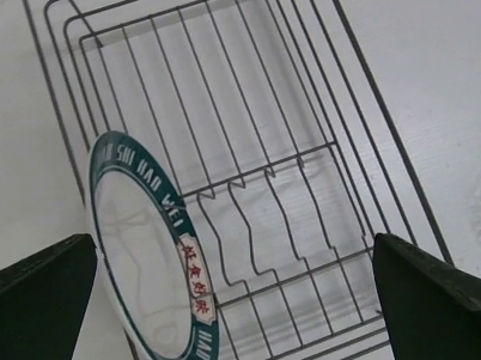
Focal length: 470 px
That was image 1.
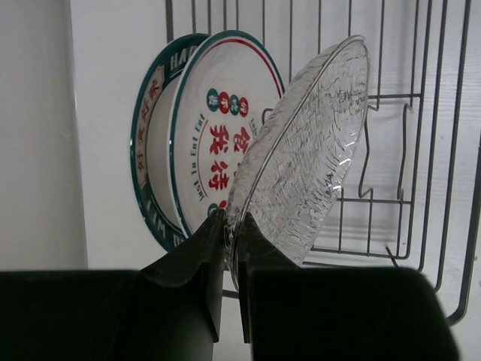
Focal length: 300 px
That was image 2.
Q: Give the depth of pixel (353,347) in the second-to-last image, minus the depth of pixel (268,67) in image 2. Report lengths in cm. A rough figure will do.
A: 15 cm
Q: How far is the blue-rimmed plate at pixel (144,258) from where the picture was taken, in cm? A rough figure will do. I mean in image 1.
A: 46 cm
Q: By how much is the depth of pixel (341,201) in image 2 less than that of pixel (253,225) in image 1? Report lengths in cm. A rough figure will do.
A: 12 cm
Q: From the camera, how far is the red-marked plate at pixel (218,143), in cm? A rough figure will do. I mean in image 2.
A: 25 cm
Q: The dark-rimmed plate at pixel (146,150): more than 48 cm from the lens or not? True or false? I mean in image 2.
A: false
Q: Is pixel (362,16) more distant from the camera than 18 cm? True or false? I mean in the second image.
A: true
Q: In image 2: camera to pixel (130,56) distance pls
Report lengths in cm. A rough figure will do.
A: 40 cm
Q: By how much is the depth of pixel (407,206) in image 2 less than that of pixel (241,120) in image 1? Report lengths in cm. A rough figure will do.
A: 16 cm
